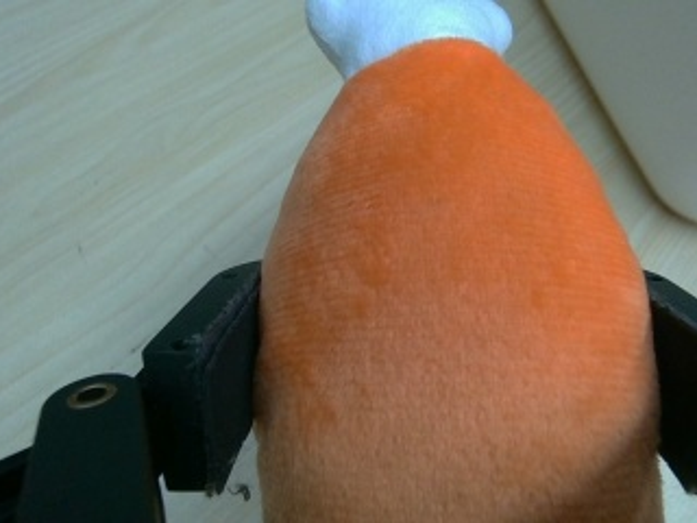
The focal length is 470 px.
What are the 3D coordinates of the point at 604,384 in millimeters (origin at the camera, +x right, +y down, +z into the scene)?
(35, 17, 61)

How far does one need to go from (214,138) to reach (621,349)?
21.4cm

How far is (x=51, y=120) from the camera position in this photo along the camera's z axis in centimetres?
24.1

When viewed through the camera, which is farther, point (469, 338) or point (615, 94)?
point (615, 94)

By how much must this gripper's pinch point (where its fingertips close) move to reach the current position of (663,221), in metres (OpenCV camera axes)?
(0.132, -0.027, 0.103)

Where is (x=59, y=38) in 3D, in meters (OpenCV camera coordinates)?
(-0.154, -0.120, 0.267)

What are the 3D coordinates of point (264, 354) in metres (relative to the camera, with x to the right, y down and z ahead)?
(-0.013, 0.015, 0.079)

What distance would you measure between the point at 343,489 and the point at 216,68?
24.6 centimetres

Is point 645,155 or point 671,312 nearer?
point 671,312

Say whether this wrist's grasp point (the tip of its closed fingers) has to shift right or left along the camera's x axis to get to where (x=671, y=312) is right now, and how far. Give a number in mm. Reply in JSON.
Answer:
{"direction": "right", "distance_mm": 32}

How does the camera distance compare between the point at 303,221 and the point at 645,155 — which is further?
the point at 645,155

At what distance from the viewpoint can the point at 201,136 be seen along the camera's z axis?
23.8 cm

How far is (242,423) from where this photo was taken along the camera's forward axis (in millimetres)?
78

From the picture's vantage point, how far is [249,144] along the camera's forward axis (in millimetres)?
235

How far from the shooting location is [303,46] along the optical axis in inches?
10.46

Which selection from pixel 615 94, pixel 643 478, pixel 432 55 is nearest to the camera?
pixel 643 478

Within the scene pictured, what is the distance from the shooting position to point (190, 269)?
20.6cm

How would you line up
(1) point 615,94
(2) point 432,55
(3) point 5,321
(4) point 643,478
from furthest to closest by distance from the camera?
(1) point 615,94, (3) point 5,321, (2) point 432,55, (4) point 643,478

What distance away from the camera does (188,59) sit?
10.25 inches

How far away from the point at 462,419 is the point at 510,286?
0.019m

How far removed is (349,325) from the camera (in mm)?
68

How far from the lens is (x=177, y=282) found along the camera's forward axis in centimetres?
20.3

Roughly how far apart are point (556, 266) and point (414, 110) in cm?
3.4

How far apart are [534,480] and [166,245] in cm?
18.7

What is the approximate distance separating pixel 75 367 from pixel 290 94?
15.9cm

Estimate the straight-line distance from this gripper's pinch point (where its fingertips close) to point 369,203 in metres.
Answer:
0.046

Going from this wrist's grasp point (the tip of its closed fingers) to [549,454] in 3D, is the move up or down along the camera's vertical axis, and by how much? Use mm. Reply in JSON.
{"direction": "down", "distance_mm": 17}
